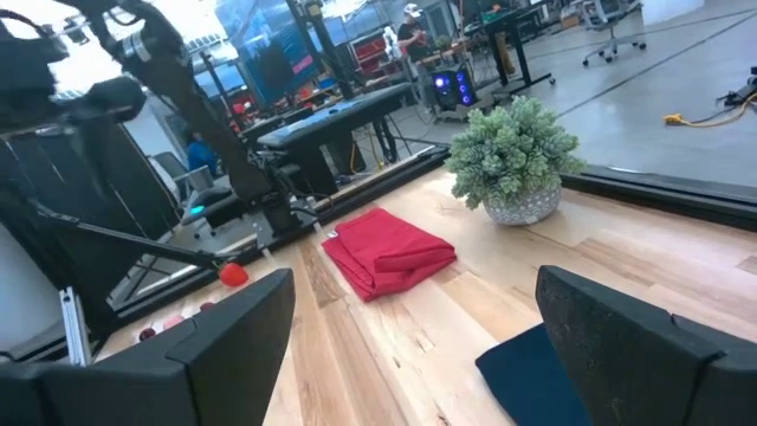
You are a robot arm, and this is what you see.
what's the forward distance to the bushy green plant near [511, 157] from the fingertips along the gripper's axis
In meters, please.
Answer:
The bushy green plant near [511, 157]: 0.301 m.
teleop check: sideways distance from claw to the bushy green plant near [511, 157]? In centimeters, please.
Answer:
Looks like 12.7 cm right.
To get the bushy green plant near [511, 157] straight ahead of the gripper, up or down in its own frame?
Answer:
The gripper should go down.
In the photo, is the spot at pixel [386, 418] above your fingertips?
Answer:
No.
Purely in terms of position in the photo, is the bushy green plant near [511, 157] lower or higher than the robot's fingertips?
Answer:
In the photo, the bushy green plant near [511, 157] appears higher than the robot's fingertips.
